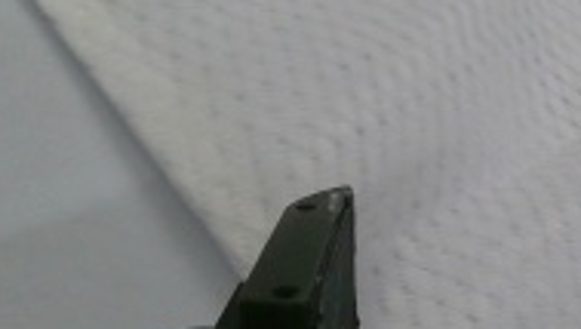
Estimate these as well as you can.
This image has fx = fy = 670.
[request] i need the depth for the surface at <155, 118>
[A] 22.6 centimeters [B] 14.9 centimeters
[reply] B
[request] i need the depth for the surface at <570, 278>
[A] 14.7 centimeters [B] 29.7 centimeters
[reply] A
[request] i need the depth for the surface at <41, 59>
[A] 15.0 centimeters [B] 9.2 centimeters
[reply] A
